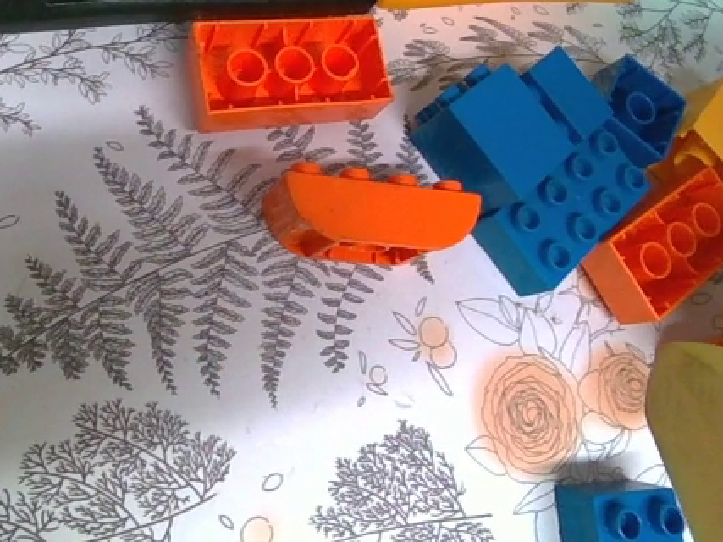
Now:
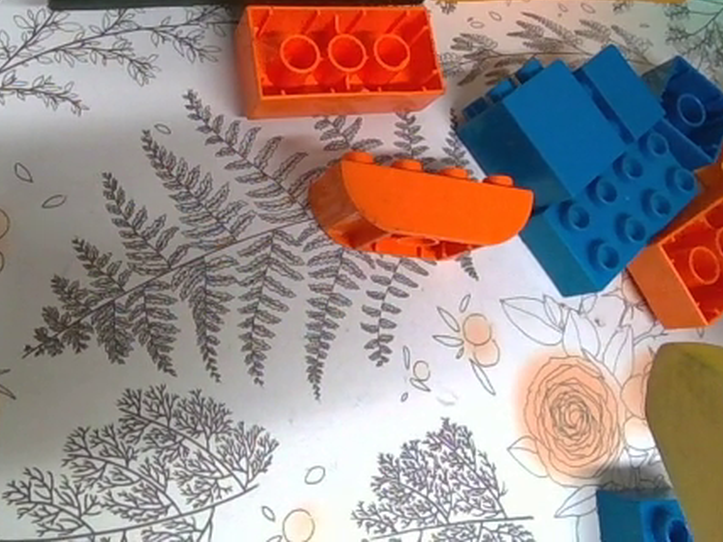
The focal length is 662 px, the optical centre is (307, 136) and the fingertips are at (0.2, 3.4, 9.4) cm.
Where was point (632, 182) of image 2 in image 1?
[582, 181]
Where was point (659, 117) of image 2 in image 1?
[608, 116]
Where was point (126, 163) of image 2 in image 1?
[78, 181]
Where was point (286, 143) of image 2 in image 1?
[239, 155]
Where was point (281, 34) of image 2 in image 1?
[229, 48]
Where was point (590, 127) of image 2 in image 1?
[538, 129]
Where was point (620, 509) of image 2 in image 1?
[579, 503]
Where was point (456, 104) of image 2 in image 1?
[408, 110]
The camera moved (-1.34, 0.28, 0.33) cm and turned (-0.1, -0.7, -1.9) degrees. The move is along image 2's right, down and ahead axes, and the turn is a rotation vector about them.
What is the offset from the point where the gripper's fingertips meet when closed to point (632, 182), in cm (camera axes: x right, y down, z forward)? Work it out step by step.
Match in image 1: (582, 181)
Lens distortion: small
Corrected for the turn = (582, 181) rotated by (0.1, 0.7, 1.9) degrees = (590, 189)
Disparity in x = 590 - 632 = -42 px
Pixels from centre = 590 - 307 = 283 px
Depth = (focal length * move right - pixels from centre * move ahead) / disparity = (662 * (-1.34) - 283 * 0.33) / (-42) = (-887.08 - 93.39) / (-42) = -980.47 / (-42) = 23.3 cm
Right of the camera = (x - centre x) * depth / focal length = (632 - 307) * 23.3 / 662 = 11.4 cm
Down from the camera = (y - centre y) * depth / focal length = (182 - 136) * 23.3 / 662 = 1.6 cm
From the fingertips = (right, down, depth) - fingertips = (11.4, 1.6, 23.3) - (0.2, 3.4, 9.4) = (11.2, -1.8, 13.9) cm
Is that point where the fingertips would close? no
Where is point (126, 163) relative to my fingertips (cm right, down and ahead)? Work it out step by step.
Match in image 1: (78, 181)
Lens distortion: small
Corrected for the turn = (78, 181) rotated by (0.1, 0.7, 1.9) degrees = (86, 172)
Disparity in x = 86 - 126 = -40 px
Pixels from centre = 86 - 307 = -221 px
Depth = (focal length * move right - pixels from centre * move ahead) / disparity = (662 * (-1.34) - (-221) * 0.33) / (-40) = (-887.08 - (-72.93)) / (-40) = -814.15 / (-40) = 20.4 cm
Right of the camera = (x - centre x) * depth / focal length = (126 - 307) * 20.4 / 662 = -5.6 cm
Down from the camera = (y - centre y) * depth / focal length = (163 - 136) * 20.4 / 662 = 0.8 cm
From the fingertips = (right, down, depth) - fingertips = (-5.6, 0.8, 20.4) - (0.2, 3.4, 9.4) = (-5.8, -2.6, 11.0) cm
Is that point where the fingertips would close? no
